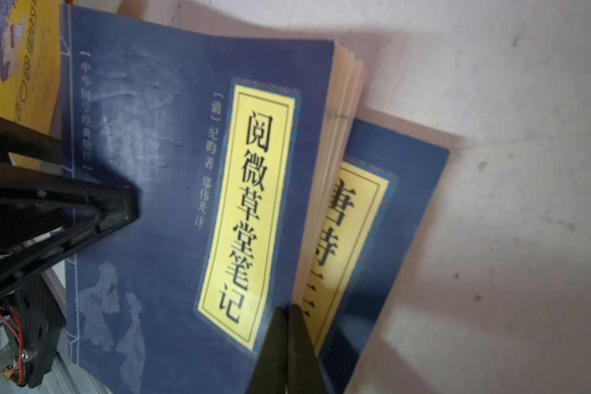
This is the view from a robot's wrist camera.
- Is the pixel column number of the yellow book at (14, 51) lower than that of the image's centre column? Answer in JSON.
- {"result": "yes"}
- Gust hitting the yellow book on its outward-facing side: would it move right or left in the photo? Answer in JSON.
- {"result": "right"}
